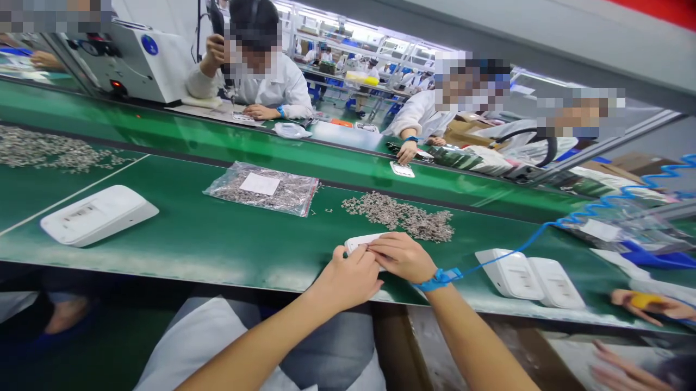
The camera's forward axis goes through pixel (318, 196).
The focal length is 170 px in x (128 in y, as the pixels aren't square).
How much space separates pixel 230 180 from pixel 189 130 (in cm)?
69.6

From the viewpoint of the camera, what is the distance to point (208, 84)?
0.693 meters

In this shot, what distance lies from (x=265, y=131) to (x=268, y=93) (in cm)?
40.0

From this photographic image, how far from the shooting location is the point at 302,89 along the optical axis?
2.984 feet

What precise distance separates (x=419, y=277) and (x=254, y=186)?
0.414 metres

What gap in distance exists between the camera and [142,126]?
76.8 cm

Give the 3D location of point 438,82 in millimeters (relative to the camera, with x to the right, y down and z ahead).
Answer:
(621, -780, 882)

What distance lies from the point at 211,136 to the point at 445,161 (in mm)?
1235

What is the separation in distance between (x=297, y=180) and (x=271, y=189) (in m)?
0.090

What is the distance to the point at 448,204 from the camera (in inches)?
36.93

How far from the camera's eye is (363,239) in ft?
1.200

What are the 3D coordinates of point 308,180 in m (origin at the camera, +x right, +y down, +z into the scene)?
(-0.030, -0.062, 0.506)

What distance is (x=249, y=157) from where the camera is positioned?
1076mm

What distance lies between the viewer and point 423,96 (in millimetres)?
916

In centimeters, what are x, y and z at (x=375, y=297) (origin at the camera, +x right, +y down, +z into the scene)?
(10.7, 25.4, 32.3)

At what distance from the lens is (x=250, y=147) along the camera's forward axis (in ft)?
3.383

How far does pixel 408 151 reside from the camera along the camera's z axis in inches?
28.96
